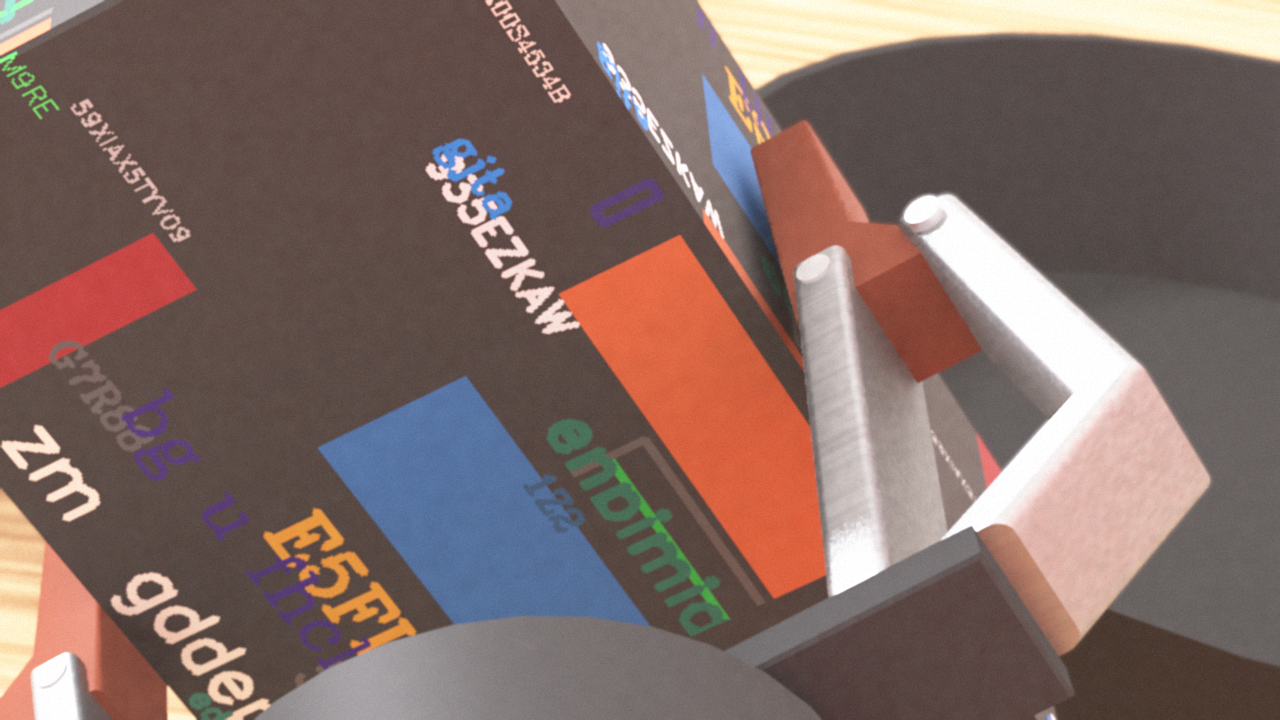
1. How far away from the viewer does the point at (745, 433) sit? I need it in millimeters. Roughly is fine. Number only.
510
2. Is the point at (152, 182) or is the point at (494, 706) the farther one from the camera?
point at (152, 182)
3. whether the point at (940, 18) is farther from the viewer than the point at (496, 53)
Reply YES or NO.
YES
4. Measured from the camera, is the point at (1153, 32) farther than the point at (679, 701)? Reply YES or NO.
YES
